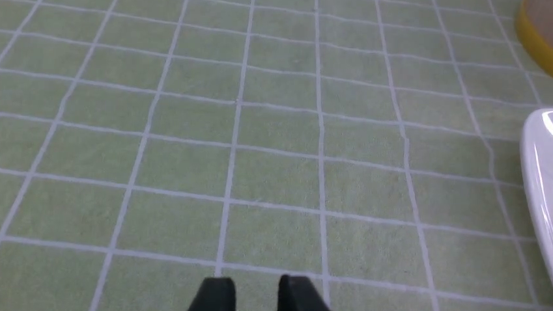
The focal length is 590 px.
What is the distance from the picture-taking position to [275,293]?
0.260m

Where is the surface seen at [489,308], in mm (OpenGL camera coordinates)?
(96, -69, -274)

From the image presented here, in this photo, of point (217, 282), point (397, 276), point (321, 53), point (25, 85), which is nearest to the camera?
point (217, 282)

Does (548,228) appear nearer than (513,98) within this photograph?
Yes

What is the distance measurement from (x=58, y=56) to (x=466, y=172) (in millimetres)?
257

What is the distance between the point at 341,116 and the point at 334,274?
0.402 feet

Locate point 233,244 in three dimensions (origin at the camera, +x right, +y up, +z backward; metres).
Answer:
(-0.020, -0.042, -0.277)

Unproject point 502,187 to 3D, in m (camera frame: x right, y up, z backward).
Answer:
(0.126, -0.018, -0.340)

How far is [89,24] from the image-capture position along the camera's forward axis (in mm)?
400

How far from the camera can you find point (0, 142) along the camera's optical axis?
302mm

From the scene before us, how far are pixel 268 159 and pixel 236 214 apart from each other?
4.7cm

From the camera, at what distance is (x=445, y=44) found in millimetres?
454

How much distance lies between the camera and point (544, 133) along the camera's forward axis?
0.351 m

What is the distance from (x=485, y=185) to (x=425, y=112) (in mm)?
67

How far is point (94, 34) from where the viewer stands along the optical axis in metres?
0.392

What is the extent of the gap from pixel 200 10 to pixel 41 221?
226 mm

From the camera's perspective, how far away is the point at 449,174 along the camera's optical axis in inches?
13.40

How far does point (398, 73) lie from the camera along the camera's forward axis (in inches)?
16.30

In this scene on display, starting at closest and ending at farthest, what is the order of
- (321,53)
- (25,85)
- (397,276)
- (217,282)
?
(217,282)
(397,276)
(25,85)
(321,53)

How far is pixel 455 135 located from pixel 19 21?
0.294 m

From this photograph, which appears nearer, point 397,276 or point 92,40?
point 397,276

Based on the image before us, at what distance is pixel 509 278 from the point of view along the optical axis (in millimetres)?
289
